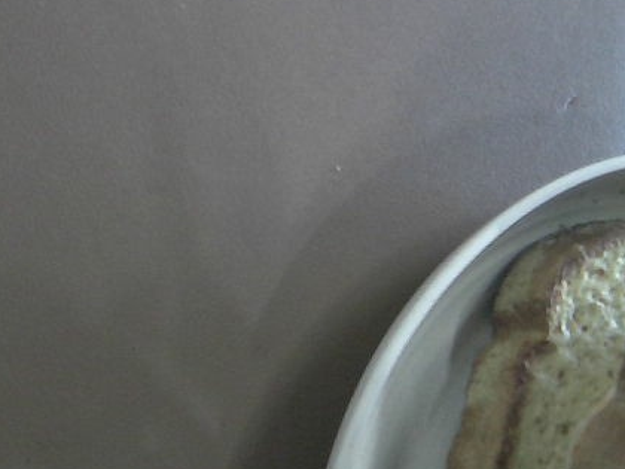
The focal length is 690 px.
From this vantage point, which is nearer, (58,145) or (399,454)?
(58,145)

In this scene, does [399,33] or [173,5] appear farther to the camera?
[399,33]

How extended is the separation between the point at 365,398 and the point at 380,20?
92 millimetres

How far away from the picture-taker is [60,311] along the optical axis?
148 mm

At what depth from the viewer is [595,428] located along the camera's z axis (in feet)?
0.48

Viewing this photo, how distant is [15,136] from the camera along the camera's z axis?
14.2 centimetres

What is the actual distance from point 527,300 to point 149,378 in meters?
0.09

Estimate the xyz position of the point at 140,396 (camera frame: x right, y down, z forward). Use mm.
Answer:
(-39, 36, 156)

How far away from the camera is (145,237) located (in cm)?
15.4

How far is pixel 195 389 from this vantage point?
6.33 inches

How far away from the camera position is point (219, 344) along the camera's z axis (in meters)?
0.16

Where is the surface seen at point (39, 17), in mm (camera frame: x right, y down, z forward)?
(-58, -46, 142)

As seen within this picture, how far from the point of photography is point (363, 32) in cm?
17.1

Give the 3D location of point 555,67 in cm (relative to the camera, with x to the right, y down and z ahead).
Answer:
(6.8, -4.7, 19.5)

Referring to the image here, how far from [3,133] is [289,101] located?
65 millimetres

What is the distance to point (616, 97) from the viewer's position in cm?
20.5

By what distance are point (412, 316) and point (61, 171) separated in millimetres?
83

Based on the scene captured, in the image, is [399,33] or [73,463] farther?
[399,33]

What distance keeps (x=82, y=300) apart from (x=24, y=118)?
0.04 meters

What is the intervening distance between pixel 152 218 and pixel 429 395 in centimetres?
8.0

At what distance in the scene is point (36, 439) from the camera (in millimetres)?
148
